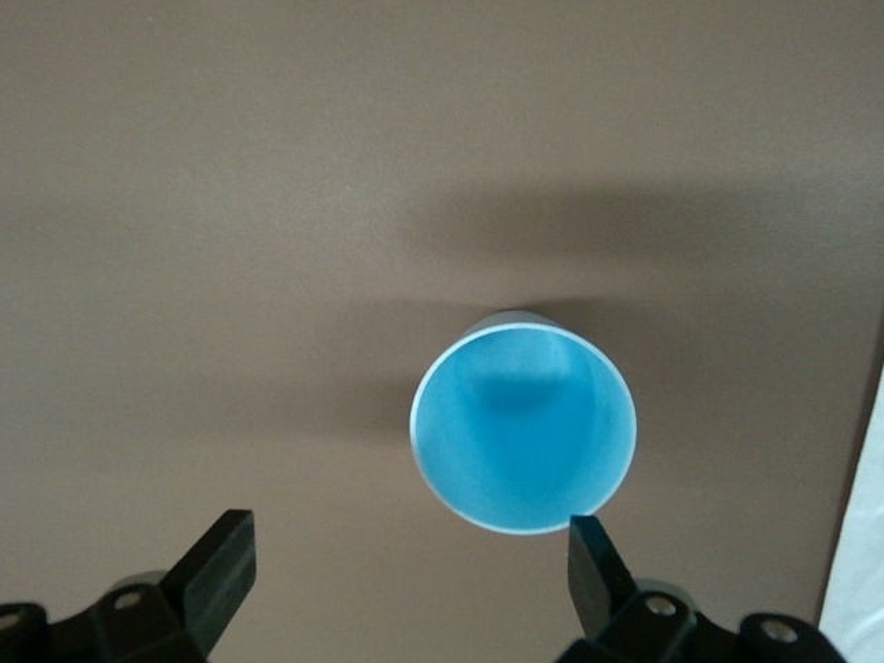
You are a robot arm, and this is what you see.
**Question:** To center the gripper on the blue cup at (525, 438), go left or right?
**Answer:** right

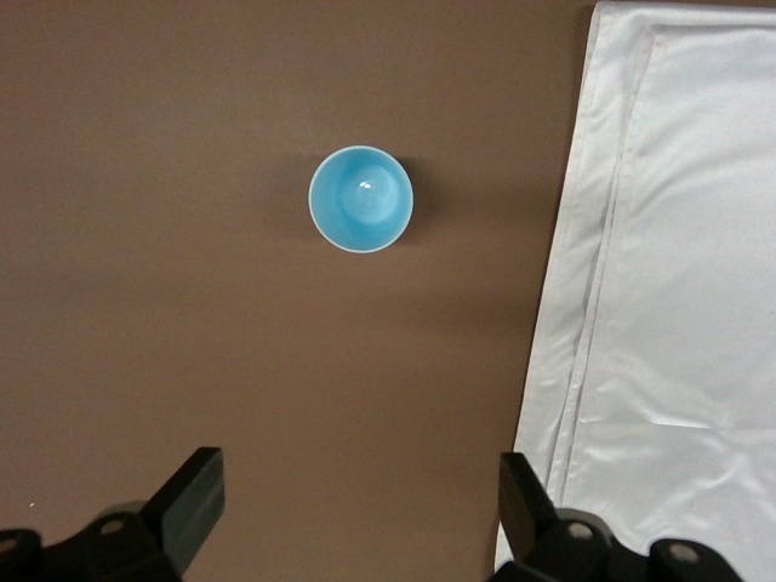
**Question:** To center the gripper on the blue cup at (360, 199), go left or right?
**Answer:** left

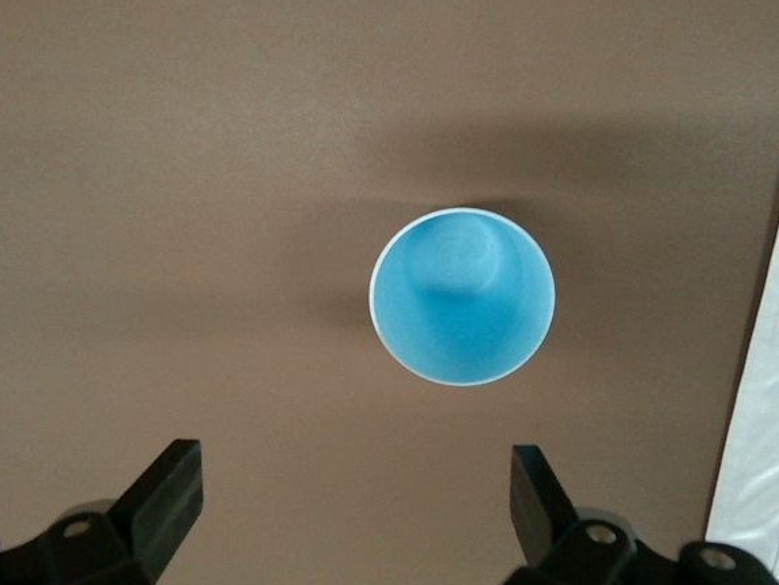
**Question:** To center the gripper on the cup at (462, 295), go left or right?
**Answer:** right

